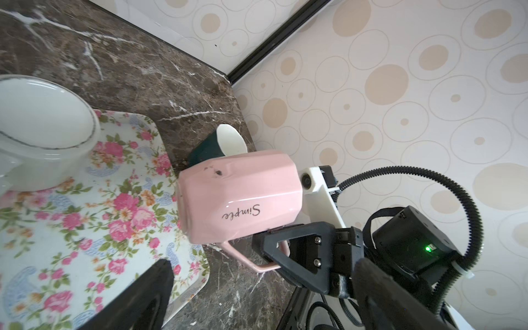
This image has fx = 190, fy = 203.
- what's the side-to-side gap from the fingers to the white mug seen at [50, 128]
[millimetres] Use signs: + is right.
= -191
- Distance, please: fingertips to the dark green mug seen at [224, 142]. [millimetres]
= 262
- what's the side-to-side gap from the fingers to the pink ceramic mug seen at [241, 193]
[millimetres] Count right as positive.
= -16
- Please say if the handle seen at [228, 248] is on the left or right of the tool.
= left
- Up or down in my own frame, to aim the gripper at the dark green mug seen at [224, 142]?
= down
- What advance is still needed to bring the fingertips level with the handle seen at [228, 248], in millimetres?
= 60
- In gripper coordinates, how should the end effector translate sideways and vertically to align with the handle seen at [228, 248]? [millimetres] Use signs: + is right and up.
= (-29, -53)
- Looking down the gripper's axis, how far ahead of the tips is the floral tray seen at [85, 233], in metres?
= 0.105
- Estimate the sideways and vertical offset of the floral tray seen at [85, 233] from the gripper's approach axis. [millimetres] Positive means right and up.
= (-210, -79)
